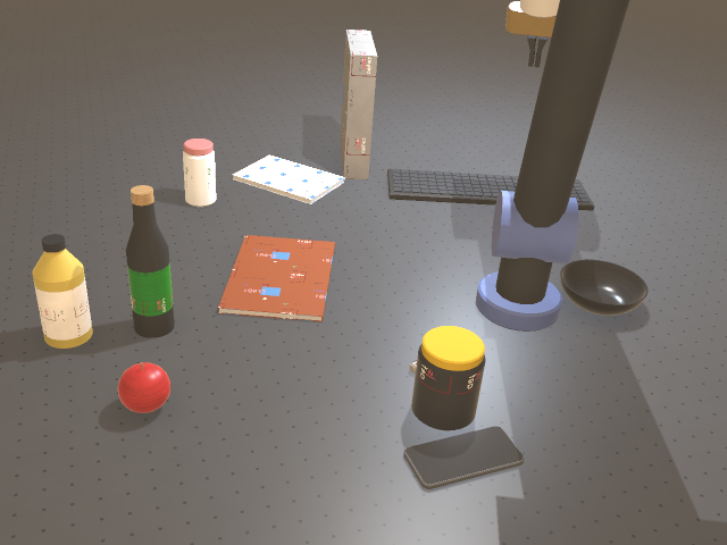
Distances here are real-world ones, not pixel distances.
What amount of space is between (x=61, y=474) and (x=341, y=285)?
557mm

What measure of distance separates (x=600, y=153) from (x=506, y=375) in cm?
97.5

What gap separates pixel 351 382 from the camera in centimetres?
110.2

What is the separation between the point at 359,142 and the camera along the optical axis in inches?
64.88

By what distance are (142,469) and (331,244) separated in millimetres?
599

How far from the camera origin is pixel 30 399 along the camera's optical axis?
1028 millimetres

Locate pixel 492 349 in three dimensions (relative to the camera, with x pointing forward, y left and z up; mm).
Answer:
(1191, -199, -118)

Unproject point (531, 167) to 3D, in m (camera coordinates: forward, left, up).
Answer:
(1.101, -0.239, 0.150)

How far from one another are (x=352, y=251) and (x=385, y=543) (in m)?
0.655

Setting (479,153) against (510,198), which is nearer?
(510,198)

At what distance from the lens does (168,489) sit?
91.1 cm

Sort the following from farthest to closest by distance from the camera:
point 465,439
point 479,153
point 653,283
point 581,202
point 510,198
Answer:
point 479,153 → point 581,202 → point 653,283 → point 510,198 → point 465,439

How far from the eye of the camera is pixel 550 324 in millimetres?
1245

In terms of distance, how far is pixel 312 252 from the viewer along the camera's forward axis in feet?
4.550

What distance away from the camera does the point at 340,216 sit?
5.047 ft

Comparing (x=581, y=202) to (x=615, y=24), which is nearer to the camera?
(x=615, y=24)

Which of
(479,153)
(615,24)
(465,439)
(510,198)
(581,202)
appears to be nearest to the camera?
(615,24)

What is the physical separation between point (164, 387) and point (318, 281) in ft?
1.249

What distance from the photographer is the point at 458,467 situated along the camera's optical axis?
961 millimetres

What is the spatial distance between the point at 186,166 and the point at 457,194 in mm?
556

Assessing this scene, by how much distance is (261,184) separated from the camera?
161.8cm

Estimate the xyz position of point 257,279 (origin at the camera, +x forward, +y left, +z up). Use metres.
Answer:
(1.297, 0.178, -0.012)
